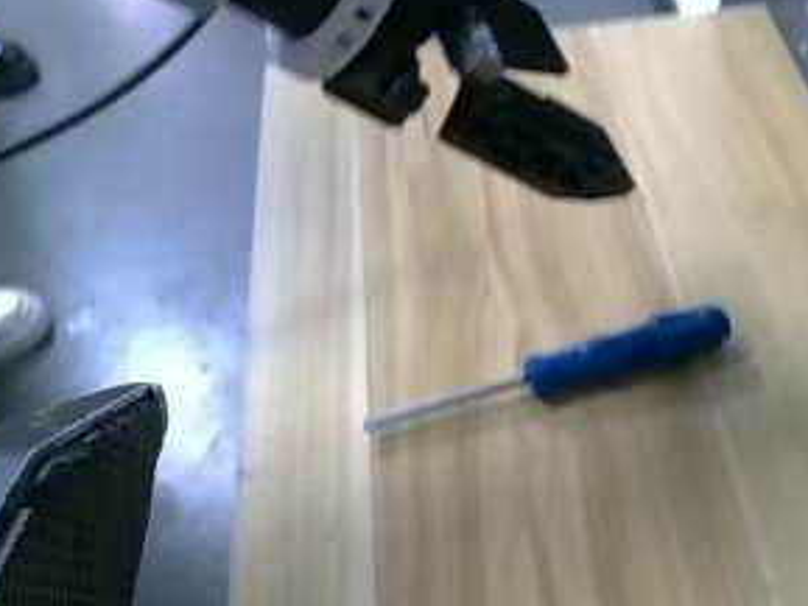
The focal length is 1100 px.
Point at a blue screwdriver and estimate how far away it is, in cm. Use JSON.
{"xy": [672, 339], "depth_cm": 43.0}
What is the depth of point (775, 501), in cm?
38.8
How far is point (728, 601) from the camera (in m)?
0.362
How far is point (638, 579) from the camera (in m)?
0.371
